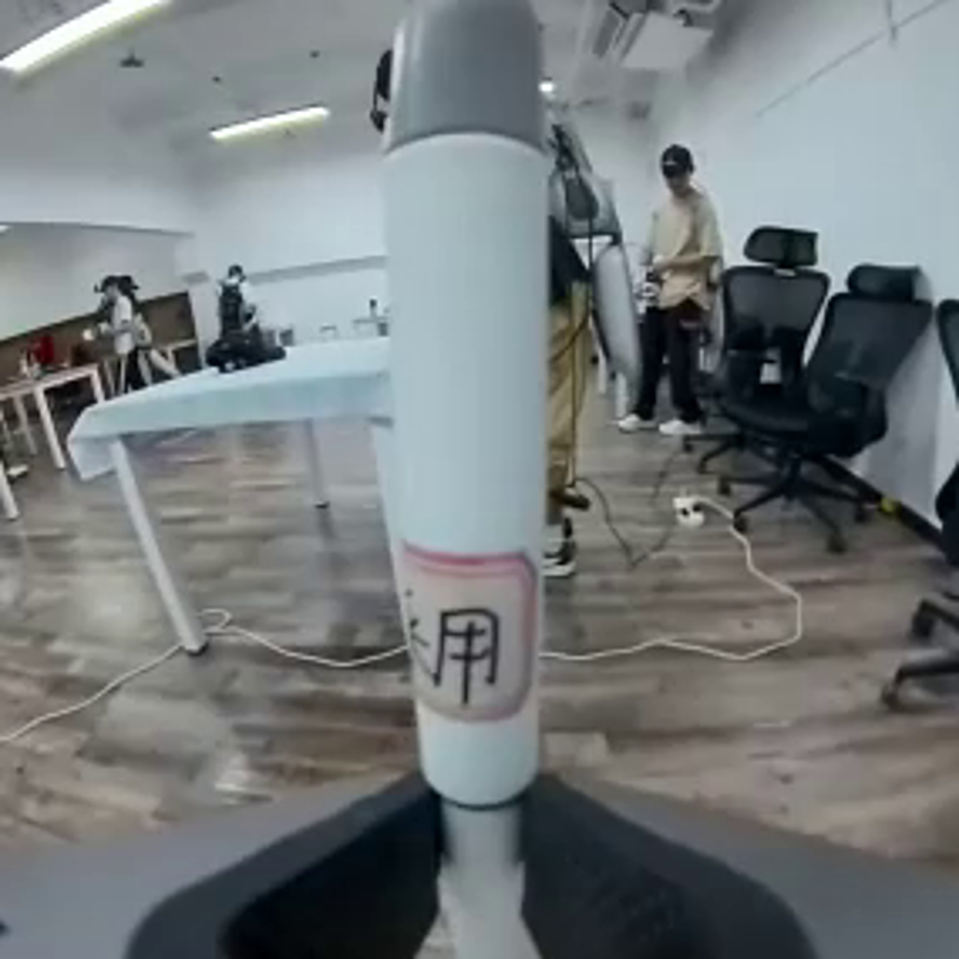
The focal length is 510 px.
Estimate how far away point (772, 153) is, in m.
2.531
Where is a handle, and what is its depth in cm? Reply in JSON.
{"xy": [459, 489], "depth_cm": 8.0}
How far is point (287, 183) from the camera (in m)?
5.005
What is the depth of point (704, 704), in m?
1.104
